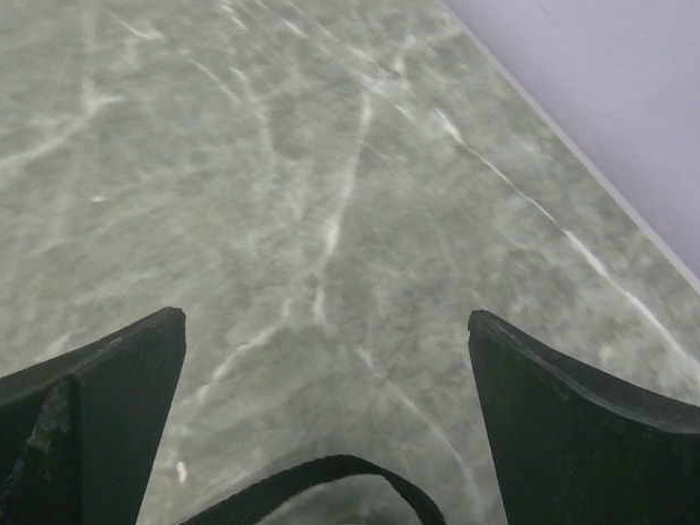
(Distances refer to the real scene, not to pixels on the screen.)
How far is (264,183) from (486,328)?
0.175 meters

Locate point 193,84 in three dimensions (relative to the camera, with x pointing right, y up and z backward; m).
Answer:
(-0.101, 0.114, -0.310)

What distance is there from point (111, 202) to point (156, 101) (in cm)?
7.9

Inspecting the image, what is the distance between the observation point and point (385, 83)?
0.317 meters

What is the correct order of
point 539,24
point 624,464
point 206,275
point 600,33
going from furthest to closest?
1. point 539,24
2. point 600,33
3. point 206,275
4. point 624,464

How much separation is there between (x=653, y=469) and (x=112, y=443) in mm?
99

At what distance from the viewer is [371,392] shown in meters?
0.216

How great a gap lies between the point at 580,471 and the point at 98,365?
91 mm

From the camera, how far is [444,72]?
0.325m

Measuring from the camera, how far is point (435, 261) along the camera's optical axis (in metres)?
0.251

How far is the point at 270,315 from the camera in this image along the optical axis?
0.233m

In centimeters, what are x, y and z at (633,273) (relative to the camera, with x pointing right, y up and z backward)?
(14.6, -0.5, -25.2)

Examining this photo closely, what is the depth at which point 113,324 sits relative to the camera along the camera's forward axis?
22.7 centimetres

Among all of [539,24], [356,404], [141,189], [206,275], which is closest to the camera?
[356,404]

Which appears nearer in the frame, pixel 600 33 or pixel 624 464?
pixel 624 464

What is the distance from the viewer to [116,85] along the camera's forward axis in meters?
0.306

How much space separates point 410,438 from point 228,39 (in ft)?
0.929

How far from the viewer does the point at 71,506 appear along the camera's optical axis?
0.286 feet

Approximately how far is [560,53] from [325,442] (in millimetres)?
286

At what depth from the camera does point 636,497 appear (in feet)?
0.213

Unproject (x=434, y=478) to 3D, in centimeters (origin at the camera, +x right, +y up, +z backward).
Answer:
(3.5, -8.8, -20.0)

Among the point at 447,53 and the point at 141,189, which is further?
the point at 447,53

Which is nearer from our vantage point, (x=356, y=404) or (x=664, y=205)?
(x=356, y=404)
